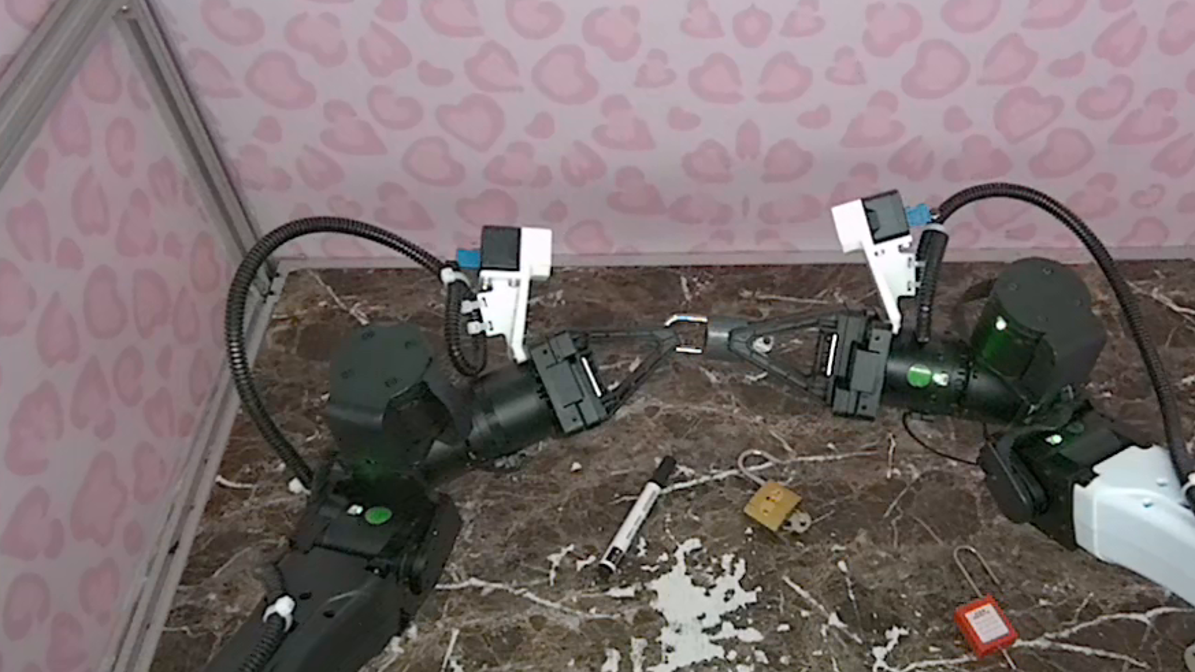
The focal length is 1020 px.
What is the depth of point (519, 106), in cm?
110.3
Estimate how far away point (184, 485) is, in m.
1.096
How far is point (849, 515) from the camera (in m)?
1.008
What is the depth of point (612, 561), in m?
0.965
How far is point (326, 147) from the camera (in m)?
1.148
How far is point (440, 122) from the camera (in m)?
1.117
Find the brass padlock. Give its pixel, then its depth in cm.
(774, 504), 100.1 cm
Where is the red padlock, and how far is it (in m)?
(984, 624), 0.920 m
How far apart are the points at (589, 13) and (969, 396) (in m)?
0.584
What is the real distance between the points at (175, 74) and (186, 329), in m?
0.273
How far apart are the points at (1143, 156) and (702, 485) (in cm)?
62.2
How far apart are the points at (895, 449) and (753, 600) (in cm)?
22.8
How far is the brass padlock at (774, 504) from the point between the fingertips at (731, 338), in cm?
34.5
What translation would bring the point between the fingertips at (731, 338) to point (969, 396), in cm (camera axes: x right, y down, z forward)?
15.4, 3.8, -3.4
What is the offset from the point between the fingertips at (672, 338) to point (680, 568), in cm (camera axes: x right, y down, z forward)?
0.2, 21.5, 26.9
